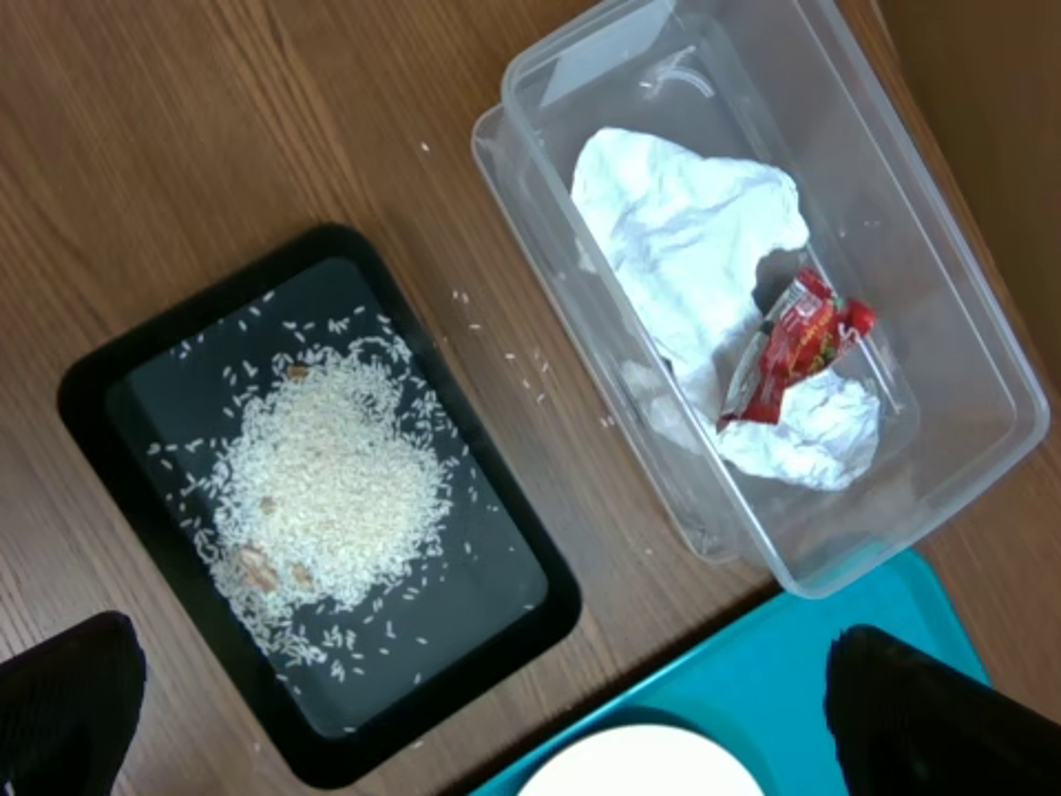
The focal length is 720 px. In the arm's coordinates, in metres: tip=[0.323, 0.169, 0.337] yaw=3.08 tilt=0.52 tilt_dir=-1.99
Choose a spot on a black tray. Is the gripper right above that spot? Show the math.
Black tray: at (144, 390)
Spot straight below the gripper: (377, 475)
Gap right in the picture ≈ -0.132 m
Gap up in the picture ≈ 0.049 m
Picture right, in the arm's axes = (cos(yaw), sin(yaw)) = (cos(3.08), sin(3.08)) = (-0.998, 0.062)
Picture up, in the arm's axes = (-sin(yaw), cos(yaw)) = (-0.062, -0.998)
Move = gap right × picture right + gap up × picture up = -0.132 × (-0.998, 0.062) + 0.049 × (-0.062, -0.998) = (0.129, -0.057) m
Goal = tip + move = (0.323, 0.169) + (0.129, -0.057) = (0.452, 0.112) m
Distance to move = √(0.129² + (-0.057)²) = 0.141 m
Lined up (within 0.02 m)? 0.141 ≥ 0.02, so no
